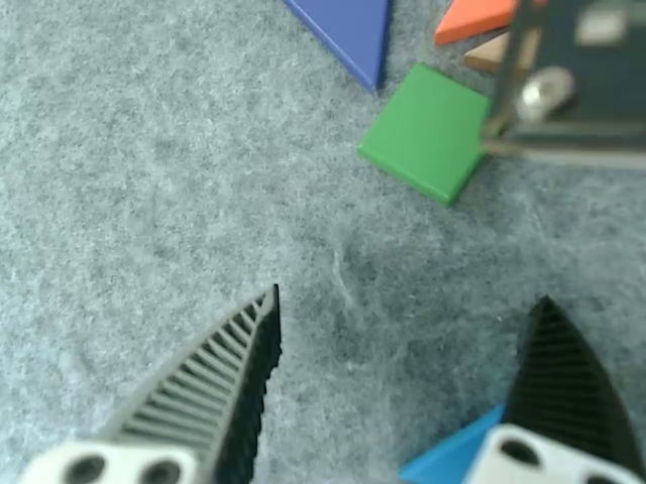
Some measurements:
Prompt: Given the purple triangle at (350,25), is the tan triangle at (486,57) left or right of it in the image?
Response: right

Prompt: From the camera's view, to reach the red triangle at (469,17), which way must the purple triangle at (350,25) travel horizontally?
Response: right

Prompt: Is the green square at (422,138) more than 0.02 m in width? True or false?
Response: True

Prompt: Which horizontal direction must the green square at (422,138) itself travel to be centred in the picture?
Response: left

